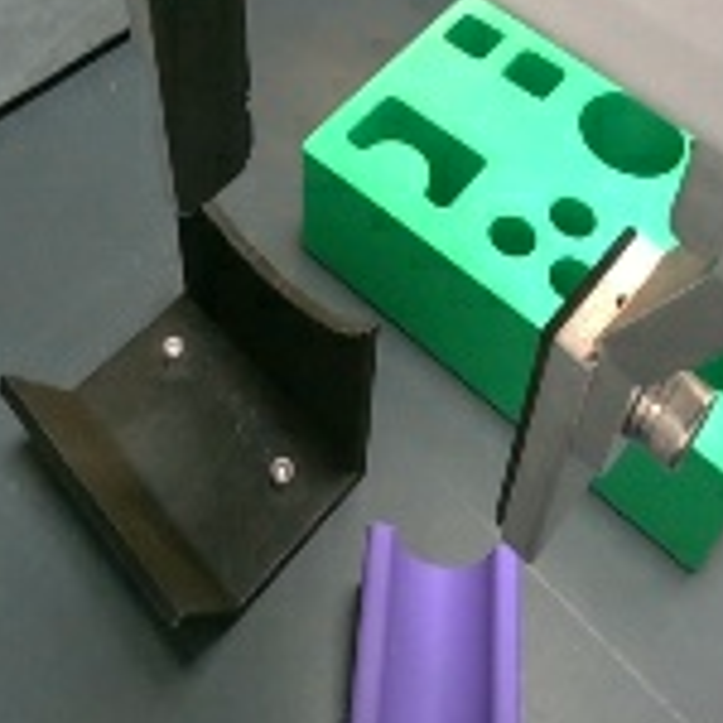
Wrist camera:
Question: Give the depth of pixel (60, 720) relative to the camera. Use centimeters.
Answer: 27.4

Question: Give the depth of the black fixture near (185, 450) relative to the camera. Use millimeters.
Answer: 332

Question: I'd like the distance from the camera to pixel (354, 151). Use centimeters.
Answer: 37.6

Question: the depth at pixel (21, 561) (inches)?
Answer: 12.1

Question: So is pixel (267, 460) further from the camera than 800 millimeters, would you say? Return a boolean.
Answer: false

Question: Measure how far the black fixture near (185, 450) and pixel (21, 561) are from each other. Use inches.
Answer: 3.1

